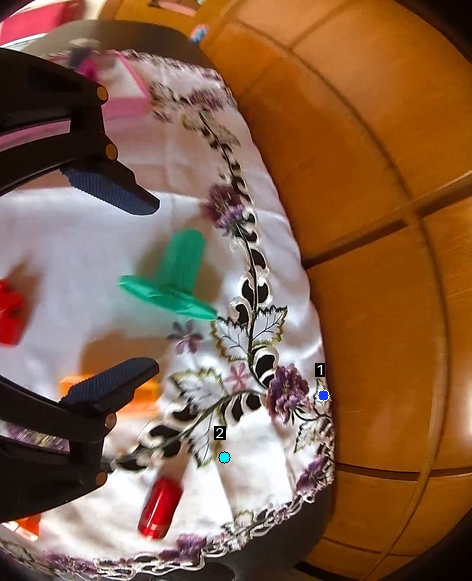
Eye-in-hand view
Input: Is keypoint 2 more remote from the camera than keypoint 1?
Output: no
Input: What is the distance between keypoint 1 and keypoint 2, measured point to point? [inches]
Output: 6.0
